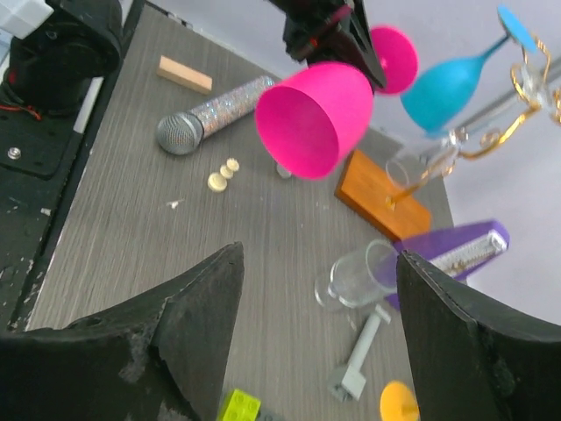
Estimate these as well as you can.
How far in the gripper's pointing direction does the pink bowl at [313, 110] lie beyond the fingertips? Roughly is fine. Use a full sentence.
=> In the pointing direction, the distance still to close between the jaws and the pink bowl at [313, 110] is 16 centimetres.
